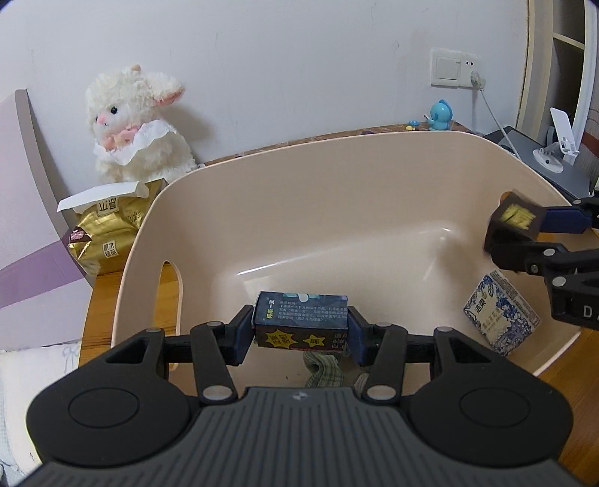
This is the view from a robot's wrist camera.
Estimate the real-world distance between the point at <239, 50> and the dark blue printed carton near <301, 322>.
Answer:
42.1 cm
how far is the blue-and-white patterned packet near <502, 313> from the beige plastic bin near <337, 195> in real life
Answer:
16.9 cm
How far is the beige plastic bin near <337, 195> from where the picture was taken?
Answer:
24.0 cm
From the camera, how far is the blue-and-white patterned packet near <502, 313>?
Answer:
16.5 cm
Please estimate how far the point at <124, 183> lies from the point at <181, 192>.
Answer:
11.4 cm
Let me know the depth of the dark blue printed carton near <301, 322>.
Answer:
12.9 cm
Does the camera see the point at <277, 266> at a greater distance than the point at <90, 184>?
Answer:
No
